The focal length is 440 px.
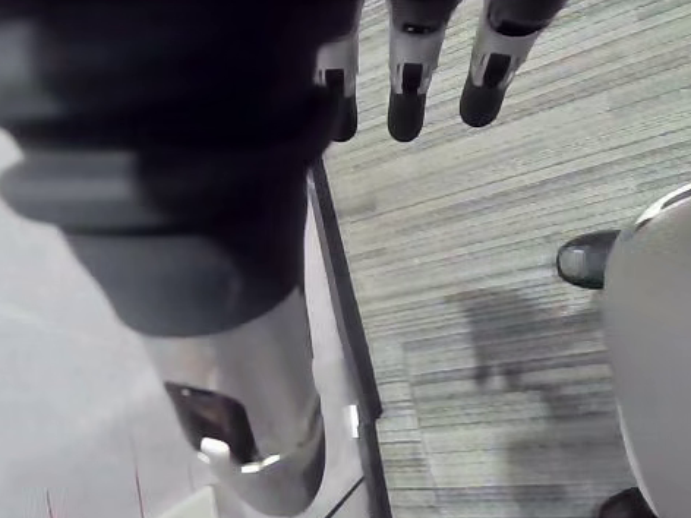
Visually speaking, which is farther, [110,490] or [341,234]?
[341,234]

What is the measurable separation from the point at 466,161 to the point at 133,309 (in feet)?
2.030

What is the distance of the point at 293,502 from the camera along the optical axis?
0.086 meters

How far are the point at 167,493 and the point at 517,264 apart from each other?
0.483m

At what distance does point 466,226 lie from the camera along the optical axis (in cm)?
62.5

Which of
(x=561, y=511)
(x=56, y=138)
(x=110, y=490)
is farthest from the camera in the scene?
(x=561, y=511)

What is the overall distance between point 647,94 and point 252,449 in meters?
0.666

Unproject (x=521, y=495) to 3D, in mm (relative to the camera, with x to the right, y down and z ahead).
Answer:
(232, 311, 594)

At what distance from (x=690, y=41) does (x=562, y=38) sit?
145 mm

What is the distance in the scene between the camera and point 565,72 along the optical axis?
1.922 ft

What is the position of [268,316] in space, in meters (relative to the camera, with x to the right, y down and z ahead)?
(-0.012, 0.009, 0.066)

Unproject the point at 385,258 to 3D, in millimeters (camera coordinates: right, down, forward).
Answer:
(61, -2, 668)

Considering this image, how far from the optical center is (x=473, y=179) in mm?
624

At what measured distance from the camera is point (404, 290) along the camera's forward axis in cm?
65.6

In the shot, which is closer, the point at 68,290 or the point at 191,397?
the point at 191,397

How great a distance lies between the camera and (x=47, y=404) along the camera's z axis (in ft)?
0.893

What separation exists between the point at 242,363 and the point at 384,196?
2.033ft

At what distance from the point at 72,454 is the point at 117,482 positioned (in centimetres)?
4.0

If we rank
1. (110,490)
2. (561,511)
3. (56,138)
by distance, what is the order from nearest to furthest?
(56,138), (110,490), (561,511)

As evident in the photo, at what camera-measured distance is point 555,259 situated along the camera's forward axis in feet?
1.915

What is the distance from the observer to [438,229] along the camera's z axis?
25.19 inches

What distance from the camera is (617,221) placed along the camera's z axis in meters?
0.561
